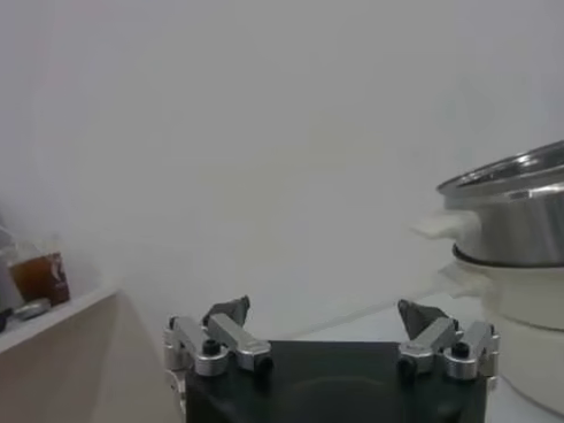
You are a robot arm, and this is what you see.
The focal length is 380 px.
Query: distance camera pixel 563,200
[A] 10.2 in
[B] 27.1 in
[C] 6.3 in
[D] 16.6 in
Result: [A] 10.2 in
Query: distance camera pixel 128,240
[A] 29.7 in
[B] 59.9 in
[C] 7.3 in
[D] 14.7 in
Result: [A] 29.7 in
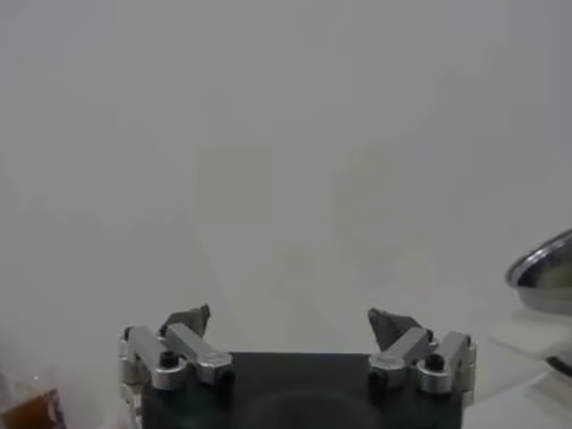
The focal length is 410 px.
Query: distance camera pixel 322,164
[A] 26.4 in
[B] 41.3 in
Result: [A] 26.4 in
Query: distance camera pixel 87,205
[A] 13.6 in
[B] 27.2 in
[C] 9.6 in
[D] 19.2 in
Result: [B] 27.2 in
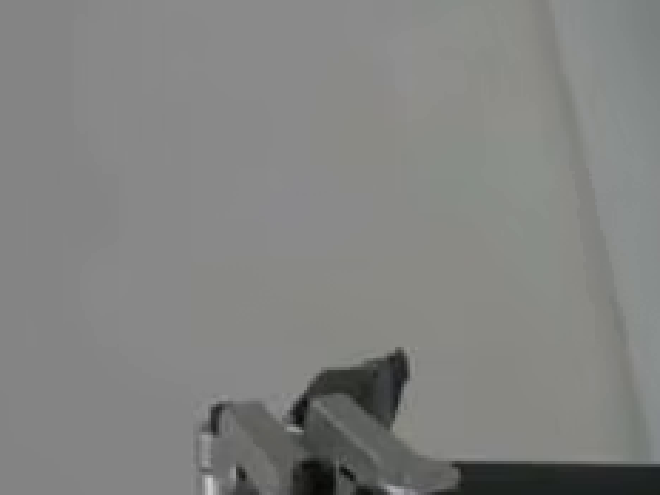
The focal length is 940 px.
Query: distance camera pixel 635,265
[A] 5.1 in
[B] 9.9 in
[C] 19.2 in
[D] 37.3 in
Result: [C] 19.2 in
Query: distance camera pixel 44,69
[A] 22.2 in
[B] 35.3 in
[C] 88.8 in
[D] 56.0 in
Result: [A] 22.2 in
